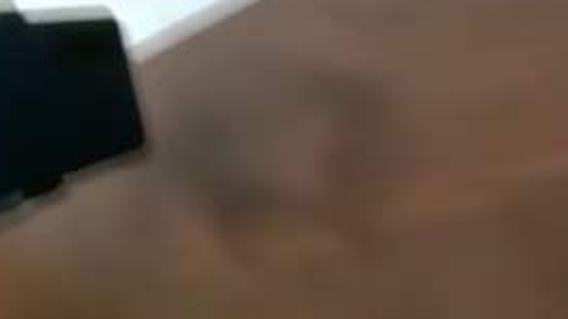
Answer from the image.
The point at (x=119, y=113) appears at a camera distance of 13.0 inches.
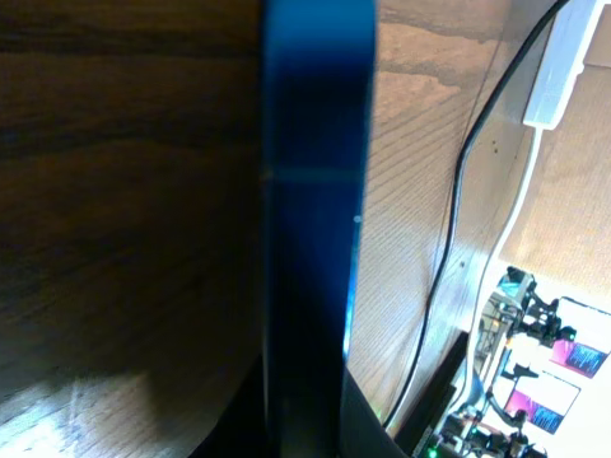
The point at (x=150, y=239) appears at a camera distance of 3.2 inches.
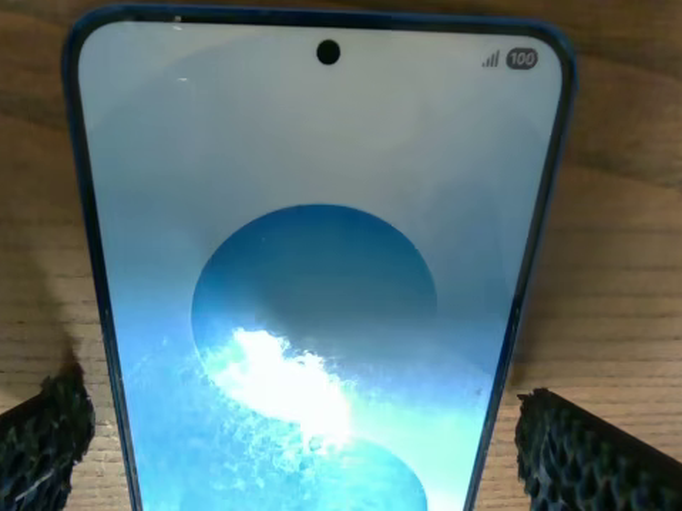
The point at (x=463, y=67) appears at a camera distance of 3.0 inches.
